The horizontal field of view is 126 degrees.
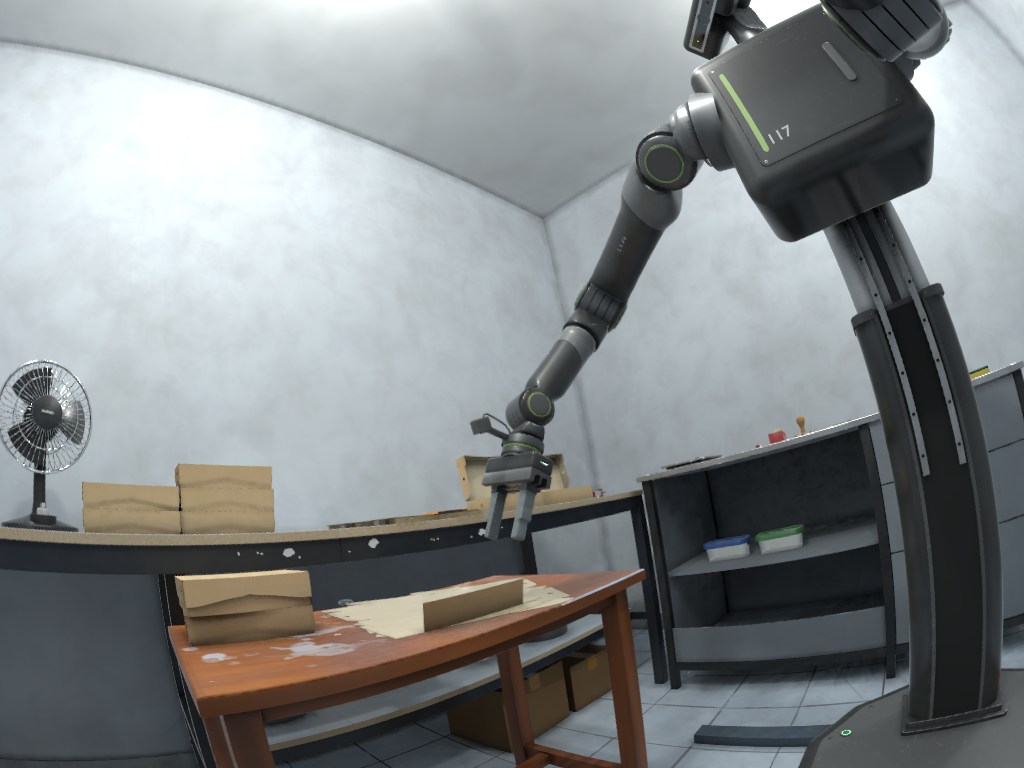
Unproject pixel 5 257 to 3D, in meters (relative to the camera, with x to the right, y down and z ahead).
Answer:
(-1.580, -0.395, 0.794)

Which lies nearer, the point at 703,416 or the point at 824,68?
the point at 824,68

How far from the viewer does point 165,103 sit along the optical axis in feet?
4.27

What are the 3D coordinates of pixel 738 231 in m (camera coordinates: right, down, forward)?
(1.131, -0.761, 2.061)

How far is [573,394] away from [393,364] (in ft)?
3.84

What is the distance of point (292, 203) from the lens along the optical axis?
167.5 cm

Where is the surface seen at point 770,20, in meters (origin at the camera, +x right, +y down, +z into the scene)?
(1.217, -1.711, 1.487)

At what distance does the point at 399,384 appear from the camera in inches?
71.83

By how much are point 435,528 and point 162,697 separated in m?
1.01

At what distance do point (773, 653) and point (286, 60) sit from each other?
2.87 meters

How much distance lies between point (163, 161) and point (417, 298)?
4.114 feet

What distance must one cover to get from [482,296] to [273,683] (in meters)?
2.13

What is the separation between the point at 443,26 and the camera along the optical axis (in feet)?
4.98

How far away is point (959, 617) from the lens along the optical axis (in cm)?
37.7

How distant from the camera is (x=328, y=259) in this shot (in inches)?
68.50

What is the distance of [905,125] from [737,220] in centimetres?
191.6

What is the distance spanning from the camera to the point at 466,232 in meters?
2.41

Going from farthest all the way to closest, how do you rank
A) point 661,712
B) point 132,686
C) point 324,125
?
point 324,125 > point 661,712 > point 132,686

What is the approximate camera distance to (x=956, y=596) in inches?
15.31

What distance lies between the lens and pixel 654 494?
1.54 m

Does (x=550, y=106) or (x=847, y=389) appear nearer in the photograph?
(x=847, y=389)

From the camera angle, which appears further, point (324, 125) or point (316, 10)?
point (324, 125)

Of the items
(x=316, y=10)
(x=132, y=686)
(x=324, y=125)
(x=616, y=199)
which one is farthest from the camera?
(x=616, y=199)
